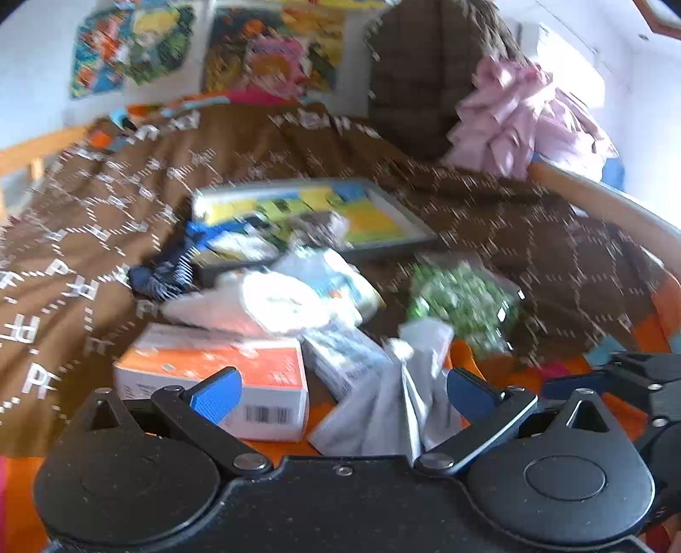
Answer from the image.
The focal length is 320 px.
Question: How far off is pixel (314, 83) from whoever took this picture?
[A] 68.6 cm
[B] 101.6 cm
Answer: B

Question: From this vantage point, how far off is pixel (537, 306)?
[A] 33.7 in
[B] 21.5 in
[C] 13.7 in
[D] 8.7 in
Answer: C

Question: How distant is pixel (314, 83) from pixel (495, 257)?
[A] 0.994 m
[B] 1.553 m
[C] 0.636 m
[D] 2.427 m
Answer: A

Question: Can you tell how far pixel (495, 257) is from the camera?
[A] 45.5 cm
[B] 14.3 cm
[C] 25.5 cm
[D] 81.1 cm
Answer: A

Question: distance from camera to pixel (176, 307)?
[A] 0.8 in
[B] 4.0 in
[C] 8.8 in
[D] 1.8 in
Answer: C

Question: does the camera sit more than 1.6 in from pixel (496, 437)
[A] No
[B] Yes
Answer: B

